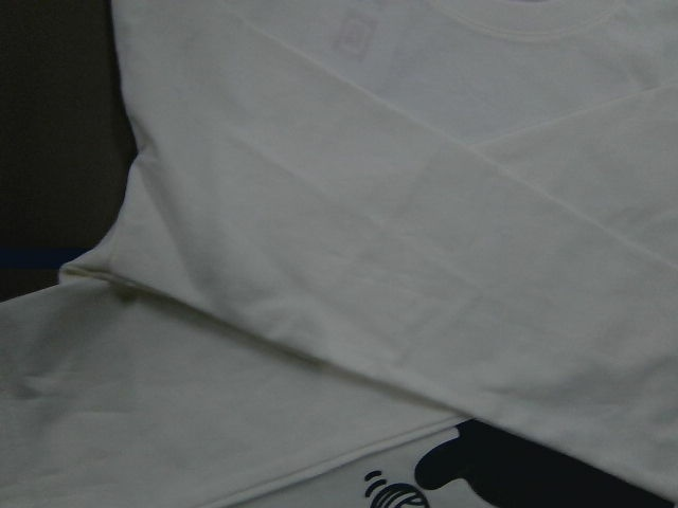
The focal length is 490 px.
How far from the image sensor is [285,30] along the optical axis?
27.1cm

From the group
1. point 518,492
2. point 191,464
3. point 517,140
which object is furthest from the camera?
point 517,140

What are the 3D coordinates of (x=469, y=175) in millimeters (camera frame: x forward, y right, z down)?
(276, 73, -46)

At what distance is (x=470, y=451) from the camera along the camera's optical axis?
0.247 meters

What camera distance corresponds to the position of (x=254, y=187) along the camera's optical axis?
0.250 m

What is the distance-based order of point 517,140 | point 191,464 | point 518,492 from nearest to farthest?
point 191,464
point 518,492
point 517,140

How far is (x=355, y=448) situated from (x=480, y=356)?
0.079 metres

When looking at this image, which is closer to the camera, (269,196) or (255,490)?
(255,490)

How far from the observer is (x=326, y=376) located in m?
0.238

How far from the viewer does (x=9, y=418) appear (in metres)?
0.211

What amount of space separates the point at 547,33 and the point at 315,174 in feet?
0.585

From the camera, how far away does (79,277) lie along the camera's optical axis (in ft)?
0.743

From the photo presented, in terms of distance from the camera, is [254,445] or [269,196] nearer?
[254,445]

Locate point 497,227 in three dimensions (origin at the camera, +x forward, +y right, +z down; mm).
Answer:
(273, 87, -17)

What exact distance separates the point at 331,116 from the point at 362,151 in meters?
0.026

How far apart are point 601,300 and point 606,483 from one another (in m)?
0.097

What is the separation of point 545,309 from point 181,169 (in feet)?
0.672

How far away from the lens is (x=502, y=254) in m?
0.270

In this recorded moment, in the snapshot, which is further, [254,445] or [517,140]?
[517,140]

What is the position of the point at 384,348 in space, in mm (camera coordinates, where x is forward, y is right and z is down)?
(246, 22, 46)

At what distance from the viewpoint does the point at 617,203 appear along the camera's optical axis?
292 mm

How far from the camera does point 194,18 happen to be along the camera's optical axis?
261 millimetres

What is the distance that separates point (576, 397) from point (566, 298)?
5.3cm
